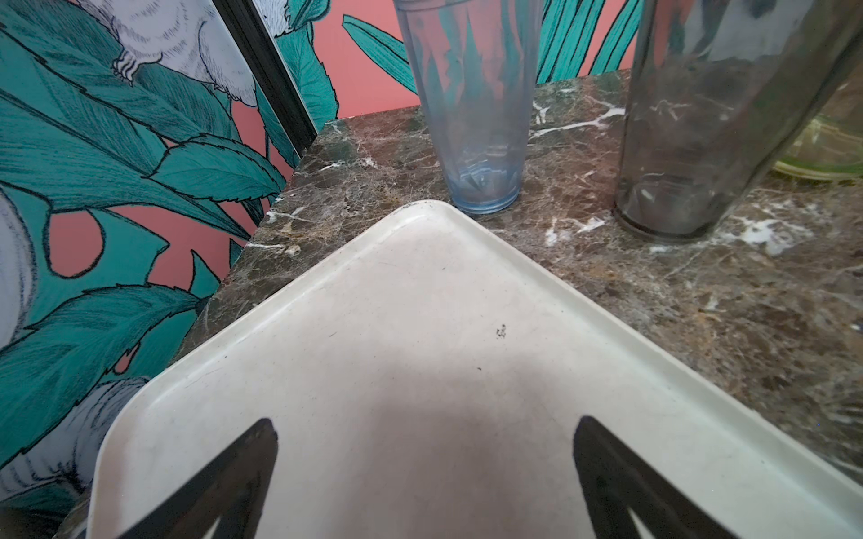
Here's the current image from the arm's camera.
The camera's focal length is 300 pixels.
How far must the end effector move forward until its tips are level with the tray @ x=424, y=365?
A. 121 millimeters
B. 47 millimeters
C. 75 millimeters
C
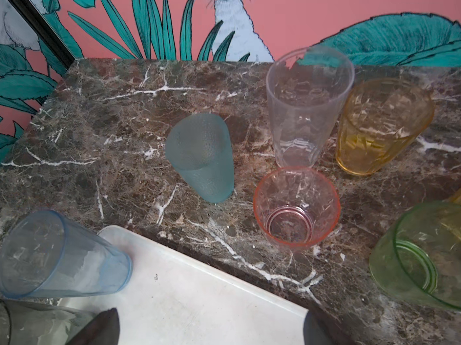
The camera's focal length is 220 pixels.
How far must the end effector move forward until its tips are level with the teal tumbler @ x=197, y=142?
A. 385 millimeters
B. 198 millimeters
B
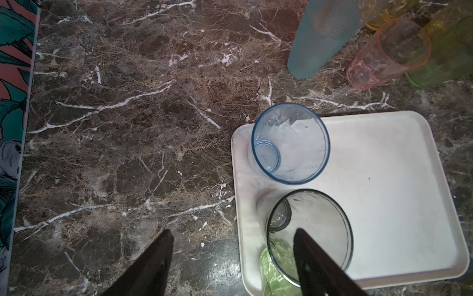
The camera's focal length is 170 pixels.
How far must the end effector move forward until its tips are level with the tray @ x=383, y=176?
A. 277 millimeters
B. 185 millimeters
B
